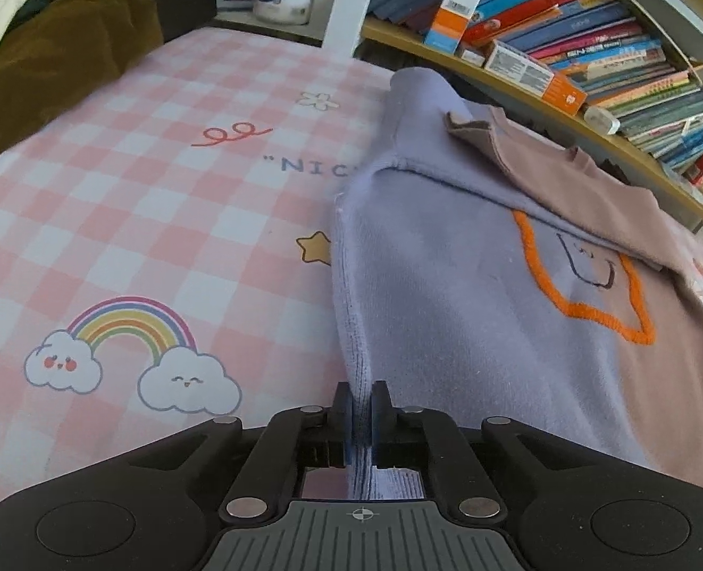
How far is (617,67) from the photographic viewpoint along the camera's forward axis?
17.00 inches

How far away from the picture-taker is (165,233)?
20.1cm

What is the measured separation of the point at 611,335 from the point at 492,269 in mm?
103

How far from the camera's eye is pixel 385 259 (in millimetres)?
214

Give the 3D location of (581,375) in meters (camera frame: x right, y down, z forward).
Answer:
(0.135, 0.053, 0.202)

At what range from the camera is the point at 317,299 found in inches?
7.89

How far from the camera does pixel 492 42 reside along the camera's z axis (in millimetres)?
430

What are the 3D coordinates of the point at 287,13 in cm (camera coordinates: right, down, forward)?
(-9.2, -38.1, 45.7)

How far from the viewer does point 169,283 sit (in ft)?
0.60

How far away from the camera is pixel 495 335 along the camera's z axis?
201 millimetres

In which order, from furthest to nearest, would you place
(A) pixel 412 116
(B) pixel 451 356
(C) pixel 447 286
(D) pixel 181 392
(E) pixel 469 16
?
(E) pixel 469 16 → (A) pixel 412 116 → (C) pixel 447 286 → (B) pixel 451 356 → (D) pixel 181 392

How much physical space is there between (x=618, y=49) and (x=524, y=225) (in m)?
0.40

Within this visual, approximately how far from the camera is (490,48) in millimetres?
435

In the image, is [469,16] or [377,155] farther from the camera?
[469,16]

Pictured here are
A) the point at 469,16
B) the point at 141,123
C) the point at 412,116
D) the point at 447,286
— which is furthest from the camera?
the point at 469,16

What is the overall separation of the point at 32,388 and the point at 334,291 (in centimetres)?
15.3

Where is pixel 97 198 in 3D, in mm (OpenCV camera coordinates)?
(-155, -54, 203)

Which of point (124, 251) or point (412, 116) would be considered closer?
point (124, 251)

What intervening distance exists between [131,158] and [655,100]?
0.68 metres

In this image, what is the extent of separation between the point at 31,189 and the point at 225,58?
0.26 m

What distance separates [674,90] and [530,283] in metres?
0.52

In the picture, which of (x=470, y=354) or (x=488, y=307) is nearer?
(x=470, y=354)

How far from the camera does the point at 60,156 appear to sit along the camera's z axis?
21.7 cm
